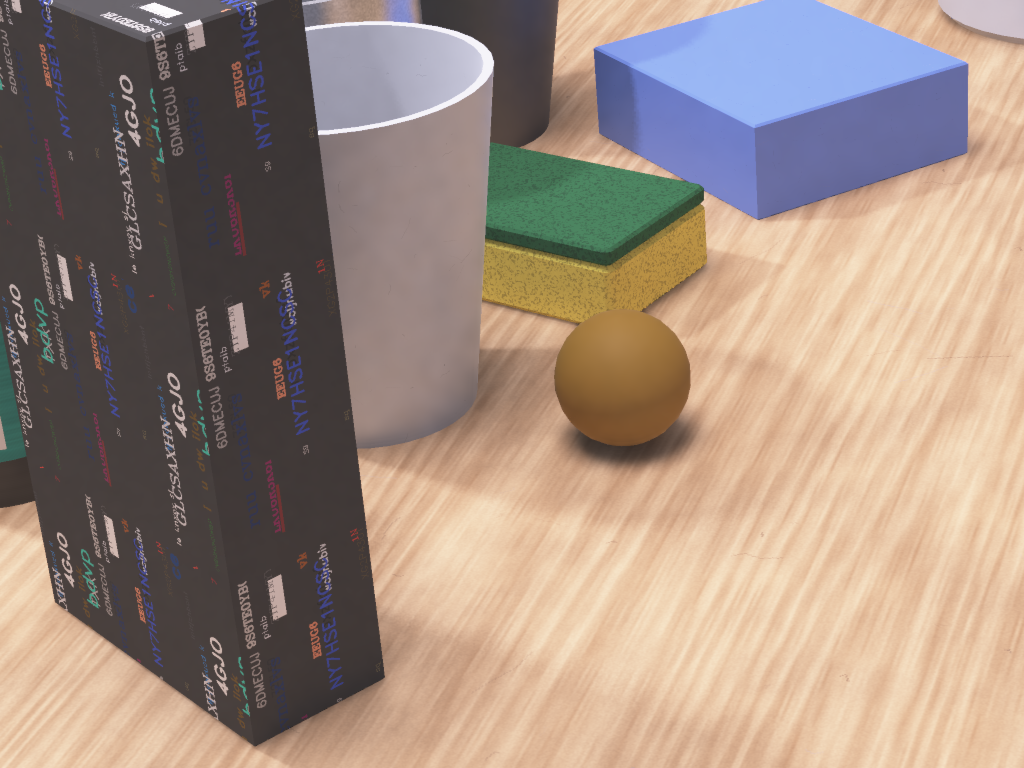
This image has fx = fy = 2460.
Figure out the depth difference between the box near (x=782, y=103) and the closer ball near (x=622, y=377)
Give it in cm. Leave out the unit. -> 16
Pick the nearer of the sponge near (x=585, y=235) and the surface at (x=214, y=17). -> surface at (x=214, y=17)
Work out how far the surface at (x=102, y=448) is from the camera's viewpoint. Give it in cm. Leave out the unit. -> 61
Depth estimate for the surface at (x=671, y=480), please. Give it in cm. Leave out the unit. -> 70
How far does the camera sit from the surface at (x=421, y=143)? Give it in cm. Leave out the unit. -> 68
The surface at (x=261, y=649) and the surface at (x=833, y=49): which of them is farther from the lens? -> surface at (x=833, y=49)
distance from camera to the surface at (x=497, y=290)? Give it in cm. Leave out the unit. -> 81
